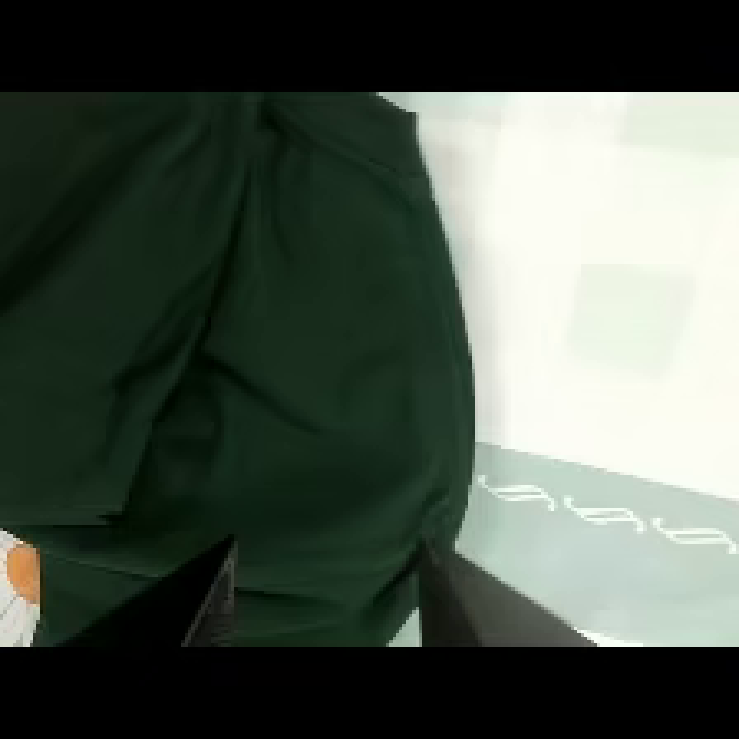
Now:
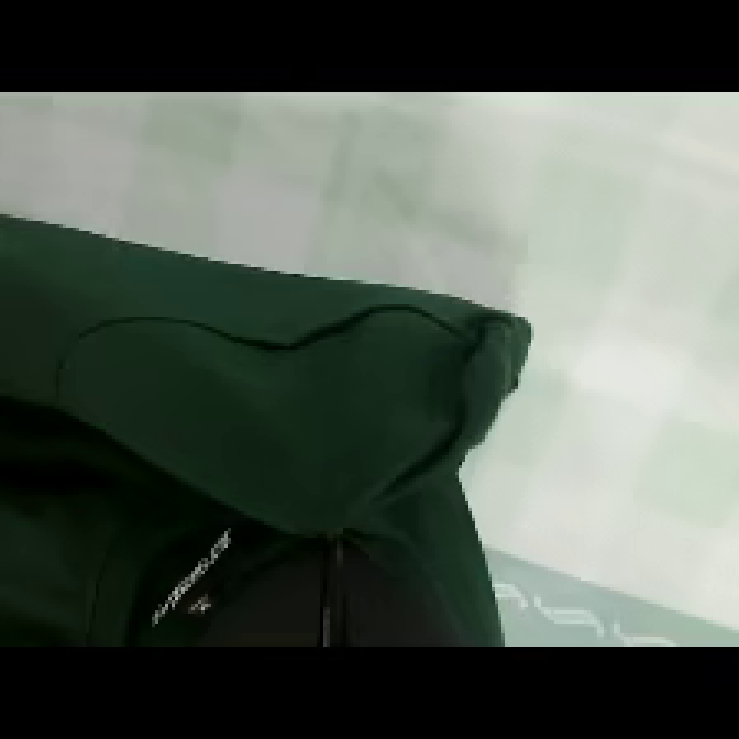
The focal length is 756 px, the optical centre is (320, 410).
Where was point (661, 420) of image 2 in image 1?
[580, 272]
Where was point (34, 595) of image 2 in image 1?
out of view
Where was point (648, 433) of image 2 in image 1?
[569, 288]
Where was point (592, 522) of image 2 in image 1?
[525, 393]
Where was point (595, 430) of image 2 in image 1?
[512, 292]
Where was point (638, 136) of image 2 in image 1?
out of view
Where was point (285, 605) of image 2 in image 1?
on the gripper
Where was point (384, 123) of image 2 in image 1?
out of view
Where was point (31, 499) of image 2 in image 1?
out of view
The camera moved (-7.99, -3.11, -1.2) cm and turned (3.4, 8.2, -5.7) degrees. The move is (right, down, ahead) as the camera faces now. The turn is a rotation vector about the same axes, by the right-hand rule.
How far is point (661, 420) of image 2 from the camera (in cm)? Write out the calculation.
Match in image 1: (580, 272)
Lens distortion: small
Corrected for the turn = (580, 272) rotated by (-3.4, -8.2, 5.7) degrees = (472, 342)
Parallax in x = 472 - 661 = -189 px
Pixels from centre = 472 - 320 = 152 px
Depth = (focal length × move right - pixels from centre × move ahead) / parallax = (756 × (-7.99) - 152 × (-1.2)) / (-189) = (-6040.44 - (-182.4)) / (-189) = -5858.04 / (-189) = 31.0 cm
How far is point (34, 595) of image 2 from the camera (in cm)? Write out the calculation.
Match in image 1: out of view, so can't triangulate
Depth by eye ≈ 33.6 cm
